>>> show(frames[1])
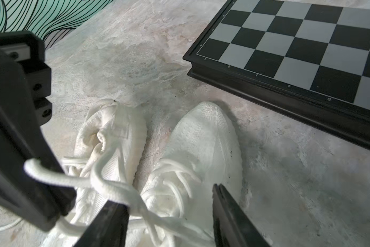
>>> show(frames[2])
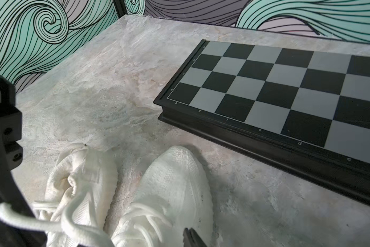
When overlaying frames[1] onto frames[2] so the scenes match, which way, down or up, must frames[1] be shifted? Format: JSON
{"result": "down"}
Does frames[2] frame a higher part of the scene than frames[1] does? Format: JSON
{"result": "yes"}
